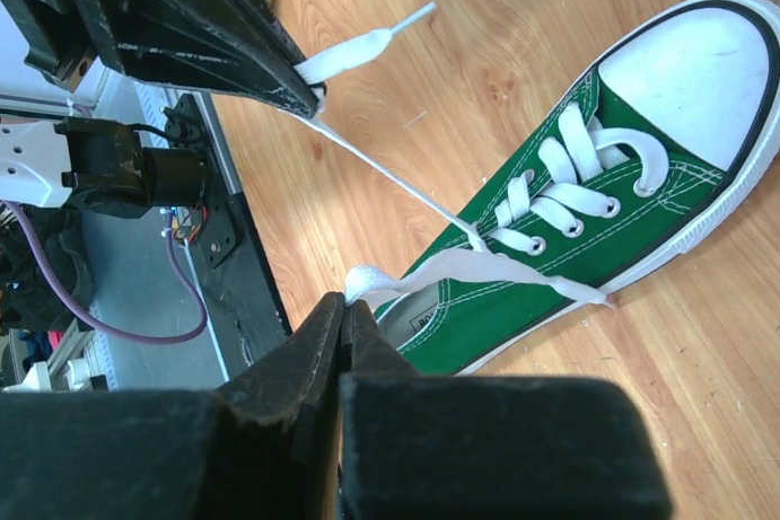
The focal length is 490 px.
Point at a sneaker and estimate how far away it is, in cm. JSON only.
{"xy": [642, 159], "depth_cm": 20.4}
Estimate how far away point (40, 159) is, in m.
0.401
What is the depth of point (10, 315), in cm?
84.9
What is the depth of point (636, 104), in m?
0.208
